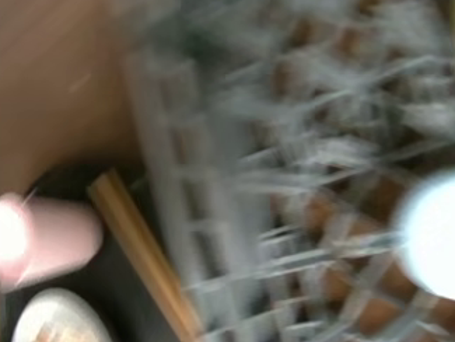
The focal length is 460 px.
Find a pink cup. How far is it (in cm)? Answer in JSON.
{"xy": [41, 231], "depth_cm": 43.0}
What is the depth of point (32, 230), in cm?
42.3
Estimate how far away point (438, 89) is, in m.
0.278
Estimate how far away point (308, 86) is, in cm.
32.1
